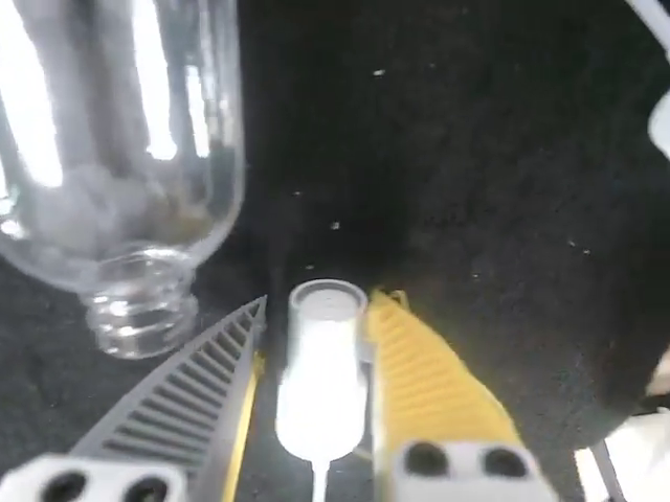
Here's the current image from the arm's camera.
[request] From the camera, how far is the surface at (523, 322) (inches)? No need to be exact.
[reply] That's 5in.
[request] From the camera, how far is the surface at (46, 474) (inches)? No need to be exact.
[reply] That's 3in.
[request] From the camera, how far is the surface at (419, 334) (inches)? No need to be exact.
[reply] That's 4in.
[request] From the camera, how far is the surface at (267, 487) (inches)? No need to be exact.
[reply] That's 6in.
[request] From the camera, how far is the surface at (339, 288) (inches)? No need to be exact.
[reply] That's 5in.
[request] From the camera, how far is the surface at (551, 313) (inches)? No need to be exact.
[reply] That's 5in.
